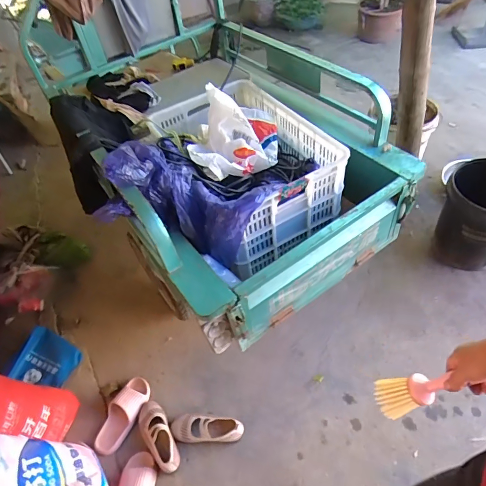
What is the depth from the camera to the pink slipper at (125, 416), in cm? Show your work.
Edges: (143, 378), (98, 453)
True size parallel to the image plane ≈ 30.9 cm
Size in pixels = √((143 − 98)² + (453 − 378)²) = 87 px
Focal length ≈ 370 px
Depth = focal length × true size / size in pixels = 370 × 30.9 / 87 = 131.4 cm
